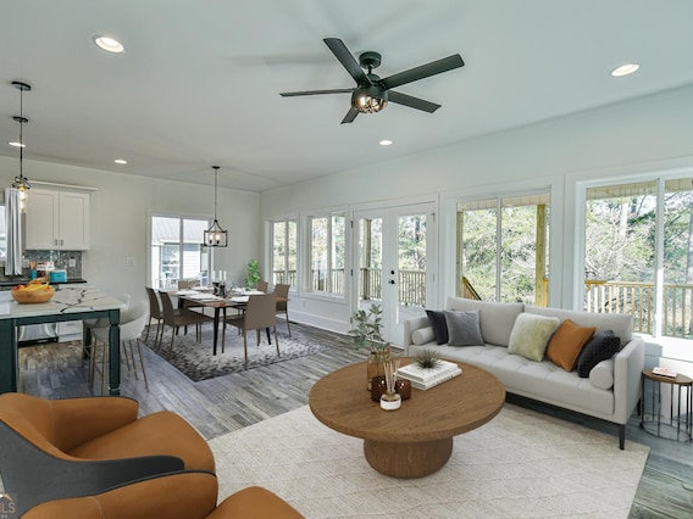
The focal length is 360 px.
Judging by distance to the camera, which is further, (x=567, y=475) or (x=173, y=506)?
(x=567, y=475)

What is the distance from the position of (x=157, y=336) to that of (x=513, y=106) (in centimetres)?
546

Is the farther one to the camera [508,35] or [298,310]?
[298,310]

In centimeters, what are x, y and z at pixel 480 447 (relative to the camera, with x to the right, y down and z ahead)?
(93, 133, 257)

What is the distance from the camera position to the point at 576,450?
2578mm

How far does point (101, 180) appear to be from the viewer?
19.4 feet

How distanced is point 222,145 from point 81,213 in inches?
113

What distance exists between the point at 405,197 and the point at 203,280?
4482mm

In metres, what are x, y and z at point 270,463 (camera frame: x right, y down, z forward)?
(-0.51, 1.34, 2.32)

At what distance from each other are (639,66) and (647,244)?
1.66 metres

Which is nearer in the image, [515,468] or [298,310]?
[515,468]

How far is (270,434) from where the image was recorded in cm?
268

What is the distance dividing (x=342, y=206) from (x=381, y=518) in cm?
489

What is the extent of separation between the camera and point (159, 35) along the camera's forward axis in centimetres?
227

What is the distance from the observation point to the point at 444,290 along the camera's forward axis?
4.80 metres

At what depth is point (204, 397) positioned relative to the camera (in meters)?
3.31

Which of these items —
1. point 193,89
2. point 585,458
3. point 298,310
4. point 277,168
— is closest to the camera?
point 585,458

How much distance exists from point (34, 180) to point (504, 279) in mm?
6887

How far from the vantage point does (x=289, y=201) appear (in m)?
7.32

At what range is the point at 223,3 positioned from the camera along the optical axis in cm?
199

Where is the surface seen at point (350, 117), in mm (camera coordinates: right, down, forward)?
(27, -1137, 2860)

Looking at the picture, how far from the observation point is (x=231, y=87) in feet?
9.86

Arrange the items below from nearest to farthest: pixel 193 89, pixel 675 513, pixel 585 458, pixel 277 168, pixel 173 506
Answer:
1. pixel 173 506
2. pixel 675 513
3. pixel 585 458
4. pixel 193 89
5. pixel 277 168
